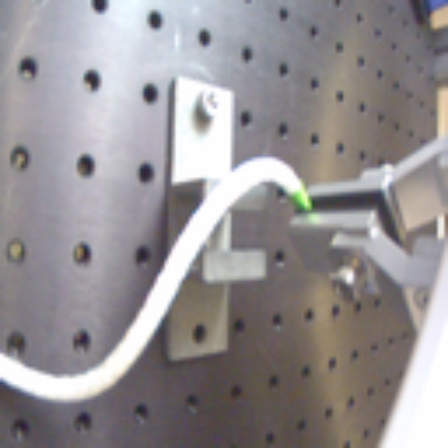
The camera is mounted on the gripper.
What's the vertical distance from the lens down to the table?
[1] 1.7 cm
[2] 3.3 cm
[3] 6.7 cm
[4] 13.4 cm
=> 4
